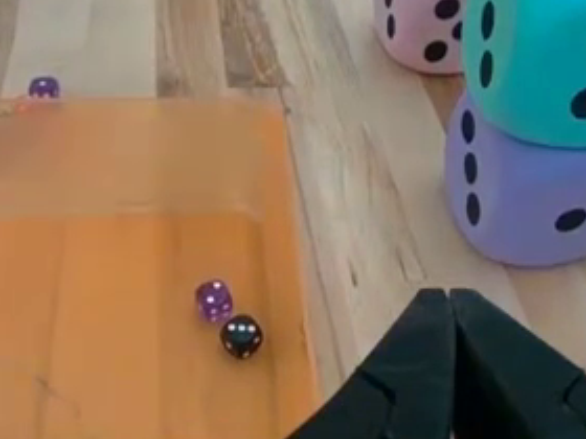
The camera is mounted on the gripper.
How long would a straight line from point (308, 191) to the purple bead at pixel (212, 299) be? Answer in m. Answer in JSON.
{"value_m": 0.095}
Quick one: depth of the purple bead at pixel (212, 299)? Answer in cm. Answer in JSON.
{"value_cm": 31.9}
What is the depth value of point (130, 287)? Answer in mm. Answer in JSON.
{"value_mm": 333}
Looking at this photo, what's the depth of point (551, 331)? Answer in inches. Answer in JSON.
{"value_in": 12.9}
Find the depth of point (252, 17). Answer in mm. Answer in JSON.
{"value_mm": 500}
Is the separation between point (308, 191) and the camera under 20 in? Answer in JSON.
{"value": true}
